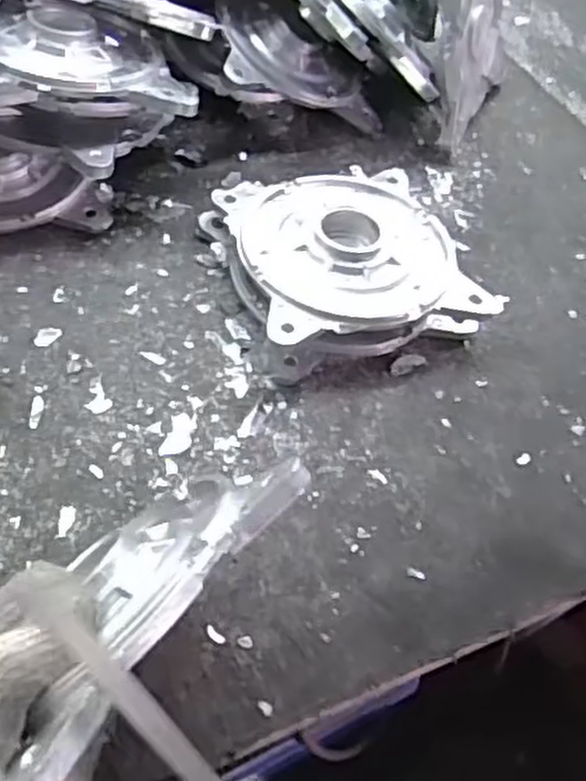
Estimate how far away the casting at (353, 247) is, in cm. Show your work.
Opposite edges: (203, 216), (505, 303)
Real span ≈ 21.2 cm
Apparent span = sqrt((505 - 203)^2 + (303 - 216)^2) = 314 px
Focal length ≈ 770 px
Distance = focal length * real span / apparent span = 770 * 21.2 / 314 = 52.0 cm
